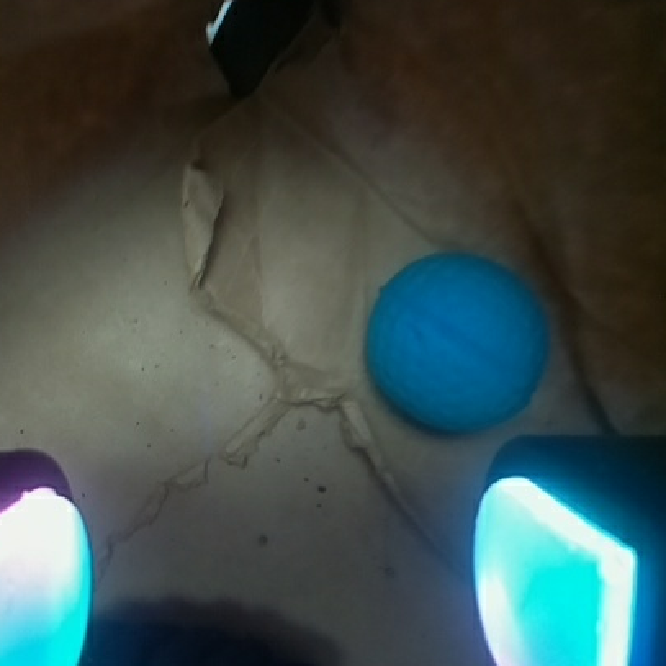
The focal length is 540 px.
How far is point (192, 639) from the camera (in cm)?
12.8
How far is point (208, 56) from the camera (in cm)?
14.4
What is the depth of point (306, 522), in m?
0.14
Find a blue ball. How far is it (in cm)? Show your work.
Position in the image: (459, 329)
Edge pixels: (367, 342), (547, 342)
Apparent size = 547 − 367 = 180 px
True size ≈ 4.1 cm
Depth = focal length × true size ÷ apparent size = 540 × 4.1 ÷ 180 = 12.3 cm
